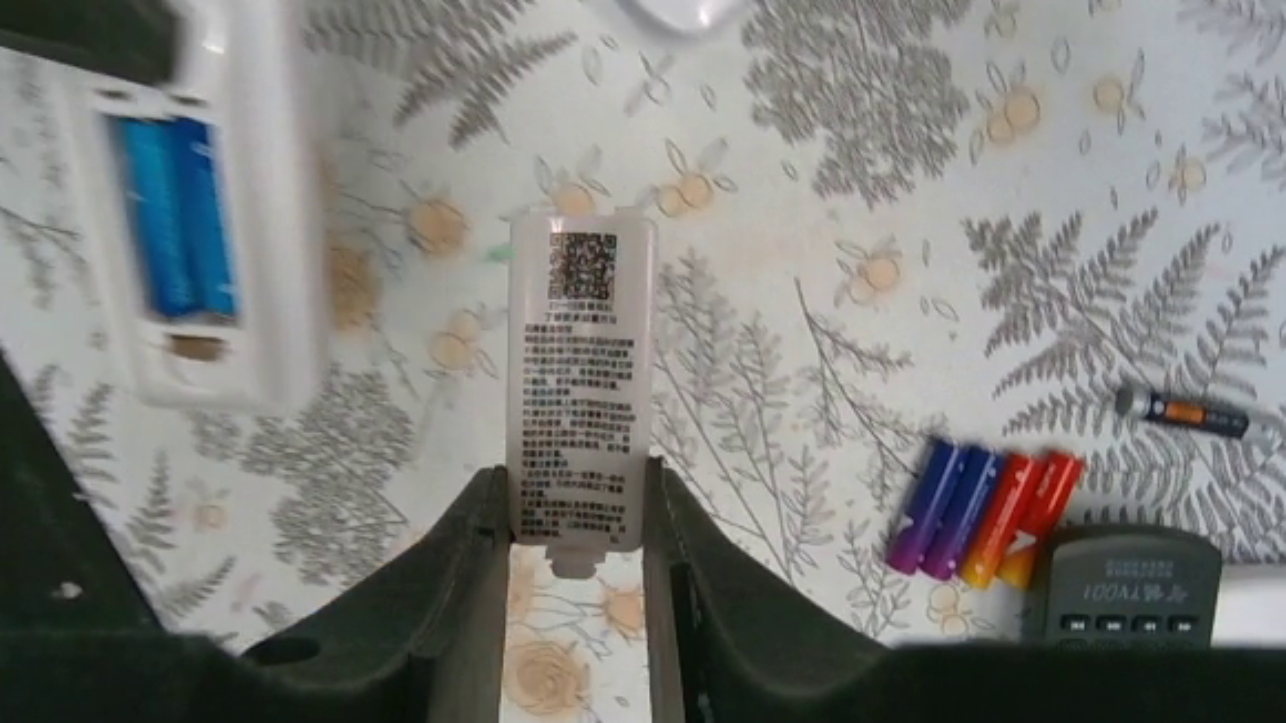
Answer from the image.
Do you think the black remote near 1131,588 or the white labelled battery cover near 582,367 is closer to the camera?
The white labelled battery cover

